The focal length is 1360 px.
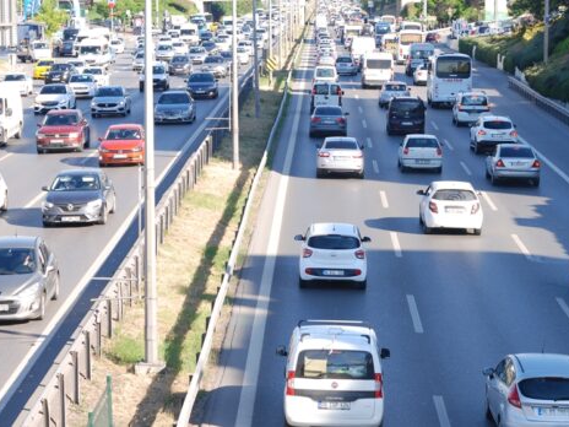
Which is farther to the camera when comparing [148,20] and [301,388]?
[148,20]

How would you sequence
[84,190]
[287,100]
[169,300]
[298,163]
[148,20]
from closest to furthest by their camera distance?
[148,20]
[169,300]
[84,190]
[298,163]
[287,100]

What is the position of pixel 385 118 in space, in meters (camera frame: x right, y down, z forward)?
(5.05, -4.75, 68.27)

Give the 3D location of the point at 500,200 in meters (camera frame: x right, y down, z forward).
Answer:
(6.94, -0.41, 43.97)

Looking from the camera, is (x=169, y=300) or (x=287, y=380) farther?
(x=169, y=300)

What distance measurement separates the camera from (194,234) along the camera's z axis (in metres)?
36.8

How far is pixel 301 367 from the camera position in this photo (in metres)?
19.2

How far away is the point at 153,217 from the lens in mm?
24230

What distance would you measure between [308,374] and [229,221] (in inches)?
816

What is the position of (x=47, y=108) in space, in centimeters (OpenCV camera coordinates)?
(-1174, -519, 6723)

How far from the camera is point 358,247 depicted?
30.3 m

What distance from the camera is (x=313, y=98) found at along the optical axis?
6912 cm

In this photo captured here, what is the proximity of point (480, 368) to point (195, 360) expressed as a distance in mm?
4998

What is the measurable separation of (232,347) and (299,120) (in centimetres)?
4277

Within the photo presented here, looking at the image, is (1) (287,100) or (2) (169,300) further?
(1) (287,100)

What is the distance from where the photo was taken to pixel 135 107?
7101 cm

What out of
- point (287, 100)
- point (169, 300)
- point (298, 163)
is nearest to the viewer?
point (169, 300)

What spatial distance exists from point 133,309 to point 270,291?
3.42 meters

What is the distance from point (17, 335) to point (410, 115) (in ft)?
121

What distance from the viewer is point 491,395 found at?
2013 centimetres

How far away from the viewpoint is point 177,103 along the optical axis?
62521 mm

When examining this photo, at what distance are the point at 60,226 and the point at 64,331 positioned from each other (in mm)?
11804

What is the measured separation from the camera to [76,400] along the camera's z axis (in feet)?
68.9
